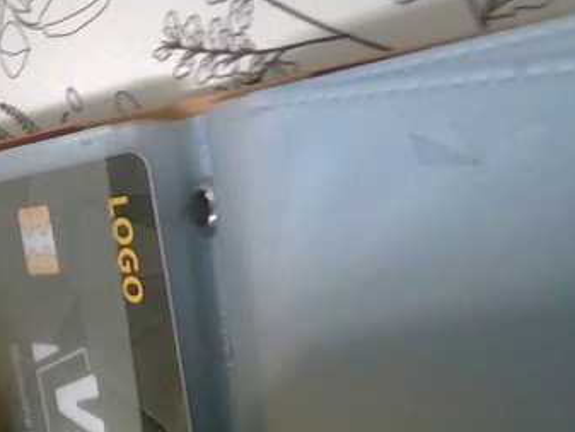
1. What's the depth of the card holder at (461, 325) in this frame (cm)?
I'd estimate 7.2cm.
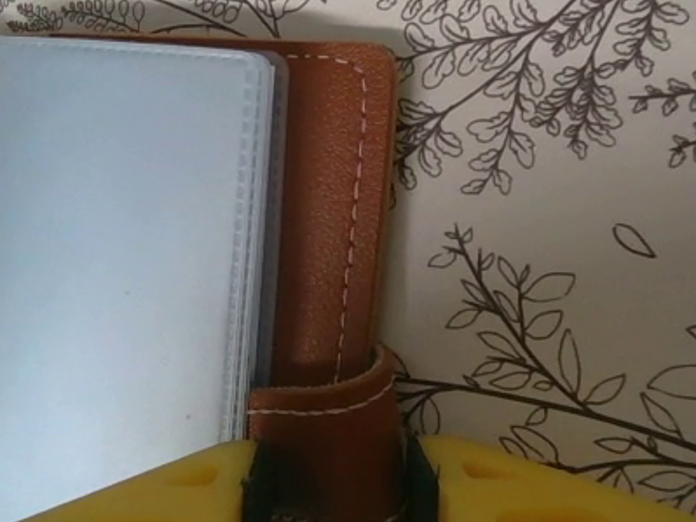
2. What's the depth of pixel (429, 187) in this frame (cm)?
I'd estimate 9.3cm.
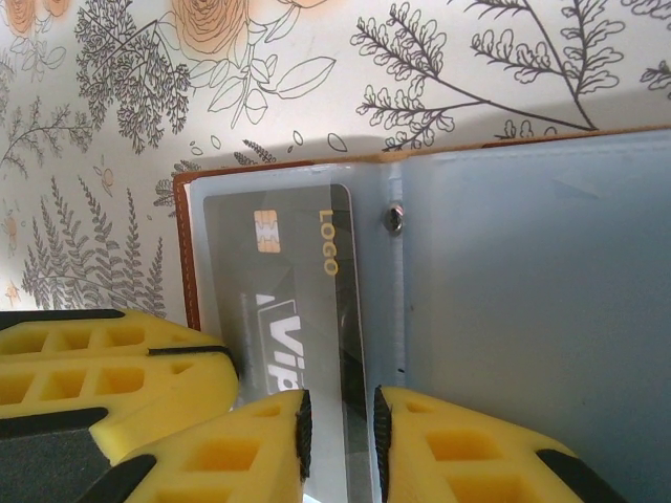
3. What's the depth of the grey card at (284, 282) in this frame (cm)?
I'd estimate 10.5cm.
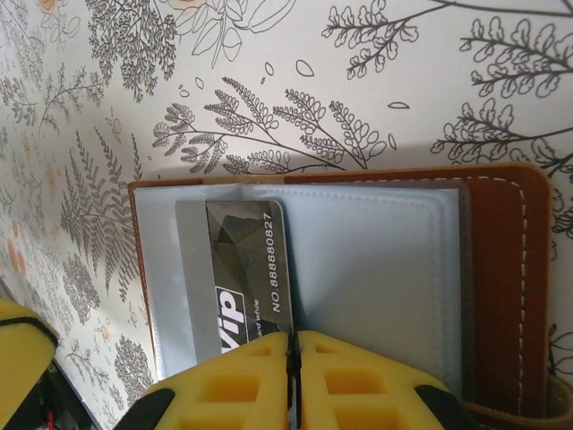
4. What's the depth of the black card at (251, 260) in this frame (cm)?
I'd estimate 10.0cm.
